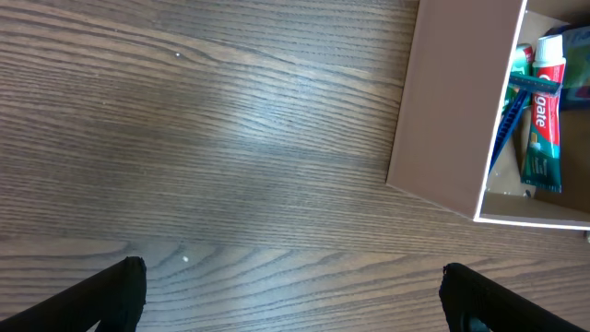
How far does the box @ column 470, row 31 lie from the point of view of this shot? In cm, please.
~19.8 centimetres
How deep is the toothpaste tube @ column 541, row 170 relative to the fingertips, in the gripper's pointing direction? In cm, please.
~18.8 centimetres
What's the planar correction from the current tool axis to the box? In cm, please.
right: 11.7 centimetres / up: 6.6 centimetres
how far left-right is the toothpaste tube @ column 541, row 170 relative to the hand
In cm, please.
right: 24.0 centimetres
